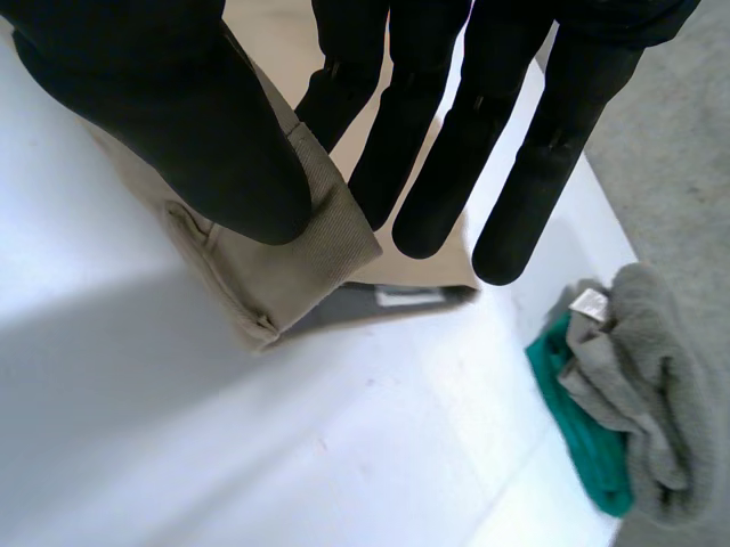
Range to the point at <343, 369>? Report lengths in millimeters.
301 millimeters
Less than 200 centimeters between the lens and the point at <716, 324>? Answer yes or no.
yes
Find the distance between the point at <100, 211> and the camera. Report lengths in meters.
0.24 meters
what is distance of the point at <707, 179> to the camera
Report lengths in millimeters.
625 millimeters
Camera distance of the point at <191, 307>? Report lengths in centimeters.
25 centimeters
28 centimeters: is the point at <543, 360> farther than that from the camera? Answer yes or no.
yes
